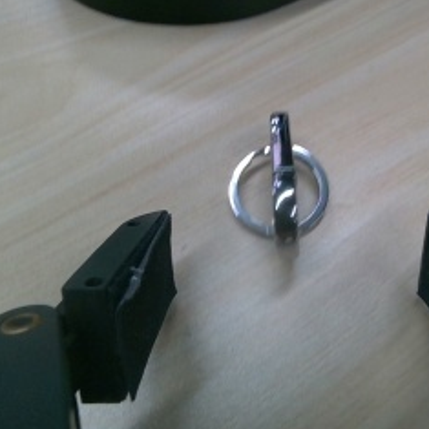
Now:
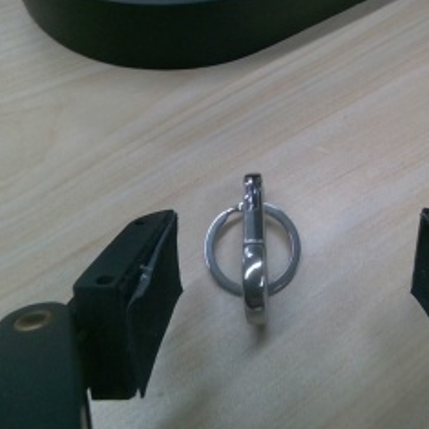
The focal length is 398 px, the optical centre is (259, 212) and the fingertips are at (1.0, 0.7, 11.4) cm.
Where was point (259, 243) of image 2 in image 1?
[288, 171]
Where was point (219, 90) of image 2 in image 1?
[241, 43]
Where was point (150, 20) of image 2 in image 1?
out of view
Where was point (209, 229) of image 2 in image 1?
[232, 173]
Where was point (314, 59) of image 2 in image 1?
[337, 14]
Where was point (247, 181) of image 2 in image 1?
[273, 120]
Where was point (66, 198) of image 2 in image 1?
[87, 144]
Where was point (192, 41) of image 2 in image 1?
out of view
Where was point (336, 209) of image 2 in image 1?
[364, 155]
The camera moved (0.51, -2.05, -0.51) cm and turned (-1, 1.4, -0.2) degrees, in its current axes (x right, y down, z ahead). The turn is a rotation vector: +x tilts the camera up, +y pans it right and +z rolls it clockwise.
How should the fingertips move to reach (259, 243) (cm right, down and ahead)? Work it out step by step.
Same point in image 1: (288, 171)
Lens distortion: small
Without the rotation = (288, 171) rotated by (1, -1.4, 0.2) degrees = (278, 164)
Parallax in y = 164 - 243 = -79 px
Pixels from centre = 164 - 212 = -48 px
Depth = (focal length × move down - pixels from centre × move ahead) / parallax = (398 × (-2.05) - (-48) × (-0.51)) / (-79) = (-815.9 - 24.48) / (-79) = -840.38 / (-79) = 10.6 cm
Right of the camera = (x - centre x) × depth / focal length = (259 - 259) × 10.6 / 398 = 0.0 cm
Down from the camera = (y - centre y) × depth / focal length = (243 - 212) × 10.6 / 398 = 0.8 cm
Offset = (right, down, depth) - fingertips = (0.0, 0.8, 10.6) - (1.0, 0.7, 11.4) = (-1.0, 0.1, -0.8) cm
Between the fingers? yes
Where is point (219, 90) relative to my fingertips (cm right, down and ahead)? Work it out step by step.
Same point in image 1: (241, 43)
Lens distortion: small
Without the rotation = (241, 43) rotated by (1, -1.4, 0.2) degrees = (232, 34)
Parallax in y = 34 - 90 = -56 px
Pixels from centre = 34 - 212 = -178 px
Depth = (focal length × move down - pixels from centre × move ahead) / parallax = (398 × (-2.05) - (-178) × (-0.51)) / (-56) = (-815.9 - 90.78) / (-56) = -906.68 / (-56) = 16.2 cm
Right of the camera = (x - centre x) × depth / focal length = (219 - 259) × 16.2 / 398 = -1.6 cm
Down from the camera = (y - centre y) × depth / focal length = (90 - 212) × 16.2 / 398 = -5.0 cm
Offset = (right, down, depth) - fingertips = (-1.6, -5.0, 16.2) - (1.0, 0.7, 11.4) = (-2.6, -5.7, 4.8) cm
Between the fingers? no
